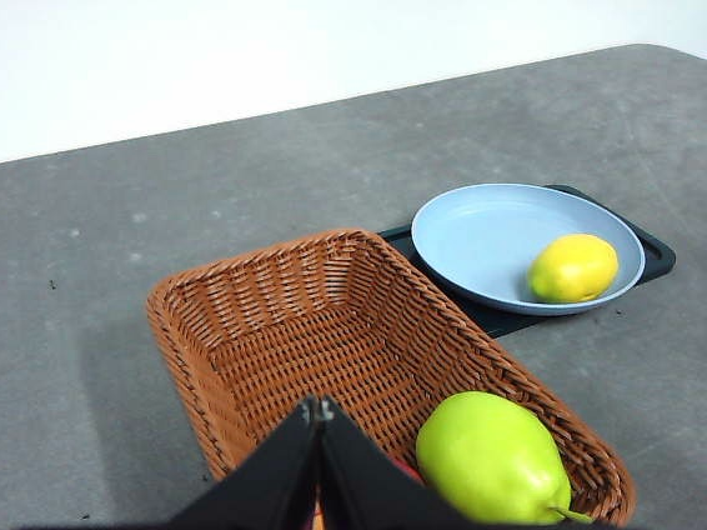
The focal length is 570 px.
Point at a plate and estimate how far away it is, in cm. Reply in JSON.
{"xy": [480, 234], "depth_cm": 56.7}
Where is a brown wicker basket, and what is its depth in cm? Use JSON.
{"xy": [322, 313], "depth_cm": 47.6}
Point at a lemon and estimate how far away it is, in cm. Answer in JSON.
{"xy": [575, 268], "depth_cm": 44.5}
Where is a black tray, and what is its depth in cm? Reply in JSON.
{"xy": [497, 321], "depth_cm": 47.0}
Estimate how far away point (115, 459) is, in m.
0.379
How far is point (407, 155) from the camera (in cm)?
70.6
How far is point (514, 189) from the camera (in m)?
0.598
